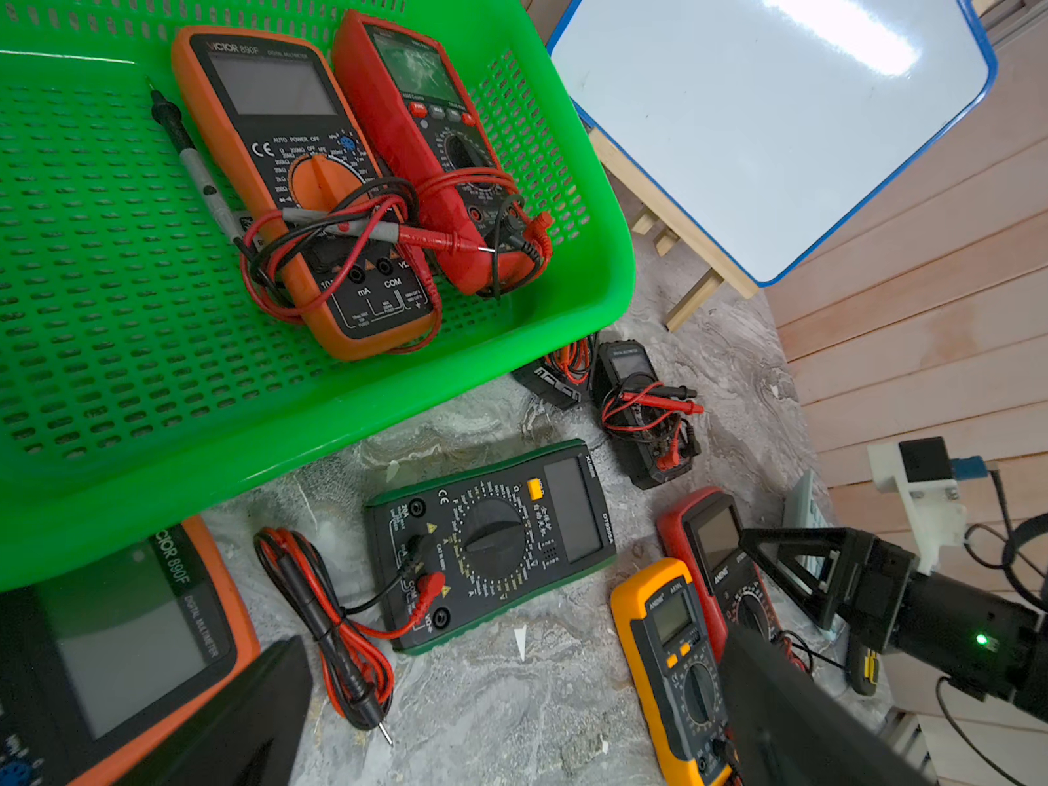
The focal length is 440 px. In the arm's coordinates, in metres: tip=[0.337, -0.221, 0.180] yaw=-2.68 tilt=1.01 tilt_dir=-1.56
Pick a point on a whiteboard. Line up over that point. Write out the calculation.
Whiteboard: pixel (747, 136)
Going straight down, the gripper lands at: (343, 625)
Error right in the image ≈ 0.230 m
Error up in the image ≈ 0.323 m
Image right, in the arm's axes = (cos(yaw), sin(yaw)) = (cos(-2.68), sin(-2.68)) = (-0.895, -0.445)
Image up, in the arm's axes = (-sin(yaw), cos(yaw)) = (0.445, -0.895)
Move = error right · image right + error up · image up = 0.230 · (-0.895, -0.445) + 0.323 · (0.445, -0.895) = (-0.062, -0.391) m
New position = tip + move = (0.337, -0.221) + (-0.062, -0.391) = (0.275, -0.612) m
Distance to move = √((-0.062)² + (-0.391)²) = 0.396 m
Already lined up (within 0.02 m)? 0.396 ≥ 0.02, so no
